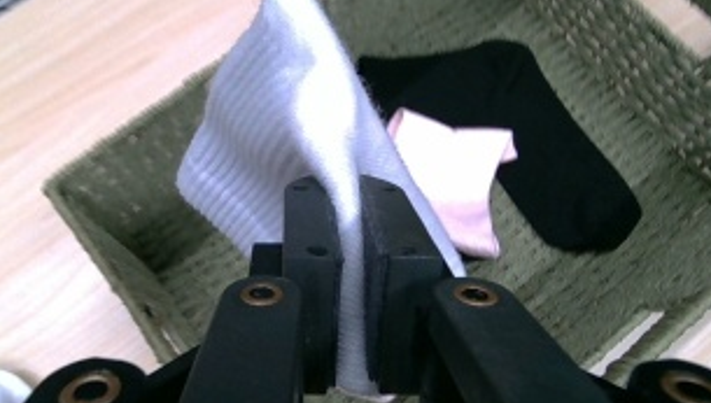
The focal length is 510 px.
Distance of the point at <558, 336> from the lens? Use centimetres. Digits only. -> 37
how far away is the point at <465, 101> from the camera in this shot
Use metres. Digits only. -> 0.40
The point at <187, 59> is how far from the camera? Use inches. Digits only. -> 16
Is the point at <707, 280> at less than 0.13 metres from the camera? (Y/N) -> N
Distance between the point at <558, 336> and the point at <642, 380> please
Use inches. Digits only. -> 13
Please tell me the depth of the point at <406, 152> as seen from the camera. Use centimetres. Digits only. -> 37
